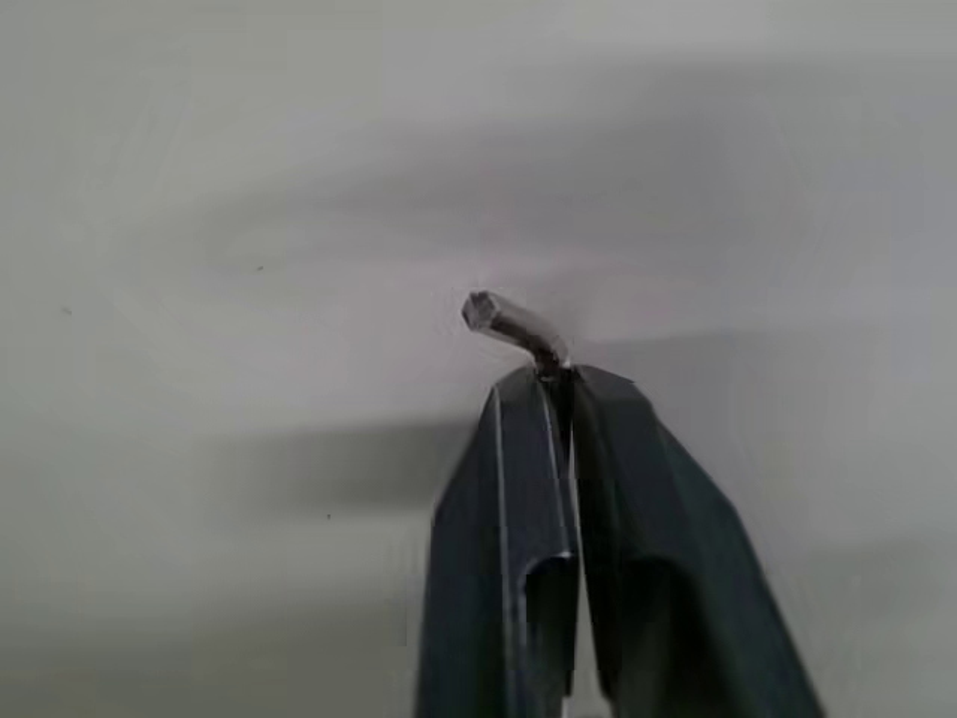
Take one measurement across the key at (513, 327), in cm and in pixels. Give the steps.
Real span: about 2.1 cm
Edge pixels: (466, 300), (567, 358)
Span in the image = sqrt((567 - 466)^2 + (358 - 300)^2) = 116 px
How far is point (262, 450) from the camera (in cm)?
9.6
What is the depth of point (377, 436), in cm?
9.8
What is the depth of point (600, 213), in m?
0.106
